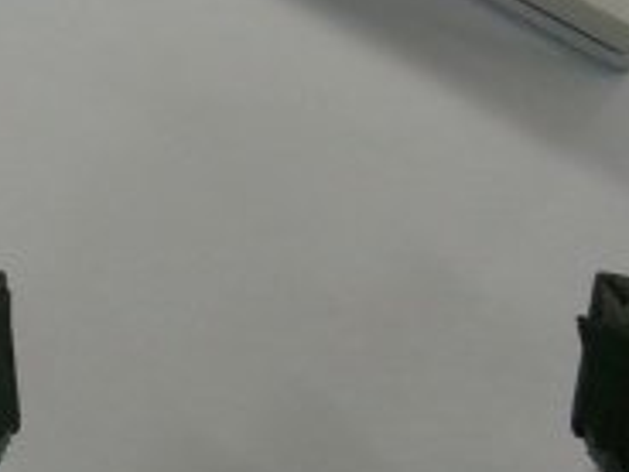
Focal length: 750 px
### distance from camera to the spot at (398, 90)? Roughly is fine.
Approximately 0.23 m.

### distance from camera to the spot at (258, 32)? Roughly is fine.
Approximately 0.23 m.

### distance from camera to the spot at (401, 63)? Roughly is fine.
Approximately 0.24 m.

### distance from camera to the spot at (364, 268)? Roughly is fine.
Approximately 0.19 m.

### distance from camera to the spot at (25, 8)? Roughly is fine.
Approximately 0.22 m.

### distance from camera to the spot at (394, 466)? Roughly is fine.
Approximately 0.17 m.

